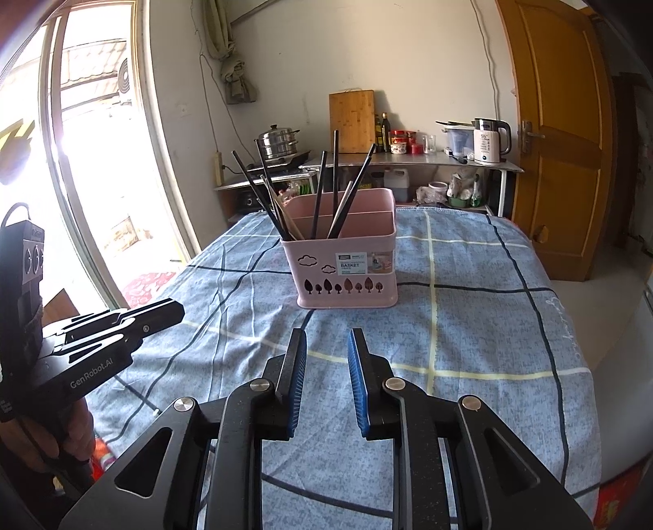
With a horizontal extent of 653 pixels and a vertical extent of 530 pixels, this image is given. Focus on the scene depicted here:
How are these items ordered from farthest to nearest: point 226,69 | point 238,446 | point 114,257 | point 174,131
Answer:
point 114,257 → point 226,69 → point 174,131 → point 238,446

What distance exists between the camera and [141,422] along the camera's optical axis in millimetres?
214

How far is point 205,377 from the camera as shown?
0.916 ft

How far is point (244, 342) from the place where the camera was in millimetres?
324

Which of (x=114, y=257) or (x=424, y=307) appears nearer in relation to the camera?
(x=424, y=307)

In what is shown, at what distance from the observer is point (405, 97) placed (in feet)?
4.124

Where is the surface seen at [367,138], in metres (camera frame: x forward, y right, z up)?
(1.439, 0.271, 0.874)

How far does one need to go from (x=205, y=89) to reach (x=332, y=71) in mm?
870

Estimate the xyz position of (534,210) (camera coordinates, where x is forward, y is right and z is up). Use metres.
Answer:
(1.047, 1.213, 0.367)

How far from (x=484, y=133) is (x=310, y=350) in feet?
4.086

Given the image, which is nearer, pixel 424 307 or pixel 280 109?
pixel 424 307

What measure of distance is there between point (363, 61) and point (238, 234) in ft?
4.841

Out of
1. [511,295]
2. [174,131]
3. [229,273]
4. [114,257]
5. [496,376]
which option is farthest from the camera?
[114,257]

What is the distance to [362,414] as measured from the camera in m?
0.073

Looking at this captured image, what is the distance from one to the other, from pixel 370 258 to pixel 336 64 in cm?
168.0

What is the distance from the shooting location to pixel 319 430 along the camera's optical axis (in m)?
0.211

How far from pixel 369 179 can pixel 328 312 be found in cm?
141.3

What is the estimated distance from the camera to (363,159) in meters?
1.305

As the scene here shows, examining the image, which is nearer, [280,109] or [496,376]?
[496,376]

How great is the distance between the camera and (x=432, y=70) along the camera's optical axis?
1.080 meters

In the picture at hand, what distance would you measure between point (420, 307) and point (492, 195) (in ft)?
4.603

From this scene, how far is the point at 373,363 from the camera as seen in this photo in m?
0.095

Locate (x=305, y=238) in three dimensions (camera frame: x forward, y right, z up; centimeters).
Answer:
(34.9, -2.7, 5.0)
